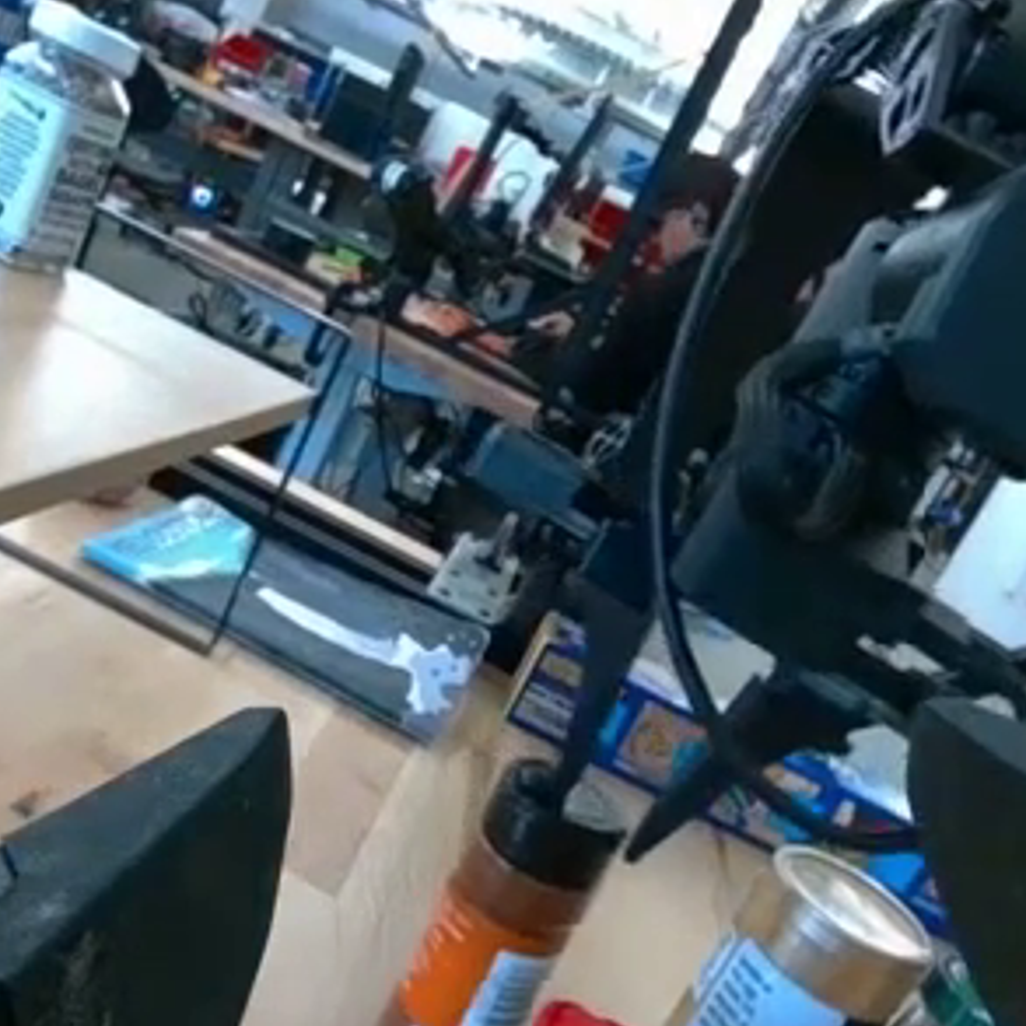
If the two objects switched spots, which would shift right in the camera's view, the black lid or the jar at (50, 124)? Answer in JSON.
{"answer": "the jar"}
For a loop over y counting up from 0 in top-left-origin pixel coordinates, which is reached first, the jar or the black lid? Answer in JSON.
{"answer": "the jar"}
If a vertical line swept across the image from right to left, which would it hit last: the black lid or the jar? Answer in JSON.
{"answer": "the jar"}
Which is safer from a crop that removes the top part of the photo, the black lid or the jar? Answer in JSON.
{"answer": "the black lid"}
